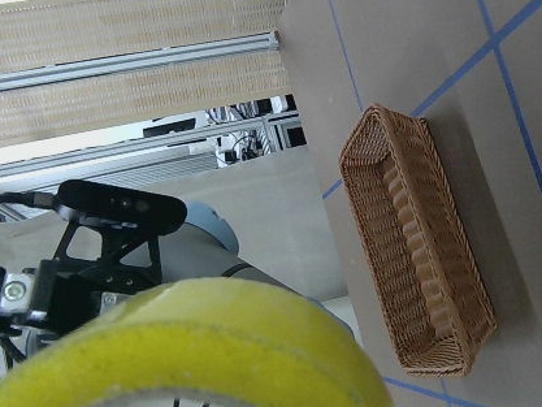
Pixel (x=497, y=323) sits 26.8 in from the camera.
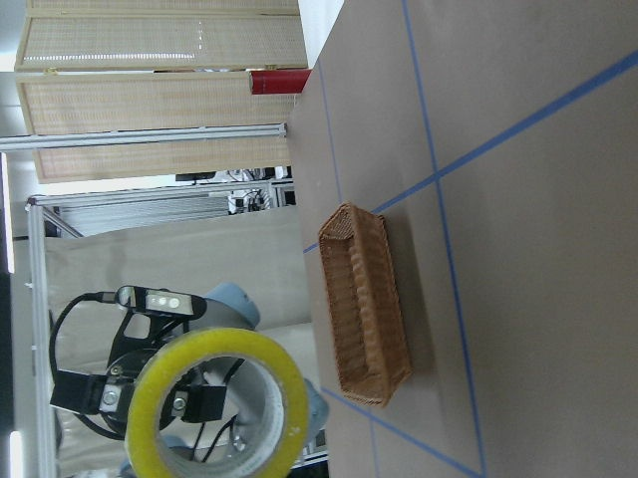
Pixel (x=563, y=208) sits 16.8 in from the camera.
